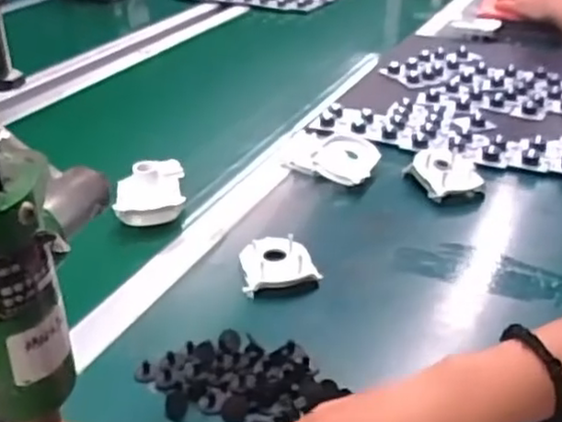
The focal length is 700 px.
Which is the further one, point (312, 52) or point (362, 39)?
point (362, 39)

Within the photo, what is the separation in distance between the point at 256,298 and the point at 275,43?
979mm

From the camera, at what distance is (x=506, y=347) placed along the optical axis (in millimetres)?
424

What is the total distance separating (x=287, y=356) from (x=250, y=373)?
35 mm

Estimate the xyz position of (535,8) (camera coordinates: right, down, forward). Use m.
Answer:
(0.464, -0.368, 1.264)

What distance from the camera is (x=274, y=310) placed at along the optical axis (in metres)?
0.61

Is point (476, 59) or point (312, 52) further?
point (312, 52)

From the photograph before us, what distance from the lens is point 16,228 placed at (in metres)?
0.25

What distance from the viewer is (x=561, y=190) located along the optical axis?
0.78m

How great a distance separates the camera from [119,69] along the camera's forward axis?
3.921 feet

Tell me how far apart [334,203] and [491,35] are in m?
0.62

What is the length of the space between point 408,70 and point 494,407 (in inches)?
29.72

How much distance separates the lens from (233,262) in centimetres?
66.9

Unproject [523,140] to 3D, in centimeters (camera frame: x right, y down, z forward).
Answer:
(29.8, -8.7, 85.4)

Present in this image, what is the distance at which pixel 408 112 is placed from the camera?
925 millimetres

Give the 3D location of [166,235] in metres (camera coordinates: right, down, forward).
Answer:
(-0.120, 0.026, 0.727)

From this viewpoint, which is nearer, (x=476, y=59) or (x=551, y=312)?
(x=551, y=312)

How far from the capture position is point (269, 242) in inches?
26.60

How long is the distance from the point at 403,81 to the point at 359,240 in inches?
17.09

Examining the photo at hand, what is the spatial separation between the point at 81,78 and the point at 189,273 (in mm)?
590

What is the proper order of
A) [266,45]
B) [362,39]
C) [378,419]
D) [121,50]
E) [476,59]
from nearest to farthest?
[378,419] → [476,59] → [121,50] → [266,45] → [362,39]

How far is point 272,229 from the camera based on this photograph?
28.19 inches

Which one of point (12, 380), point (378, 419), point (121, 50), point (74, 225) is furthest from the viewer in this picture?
point (121, 50)
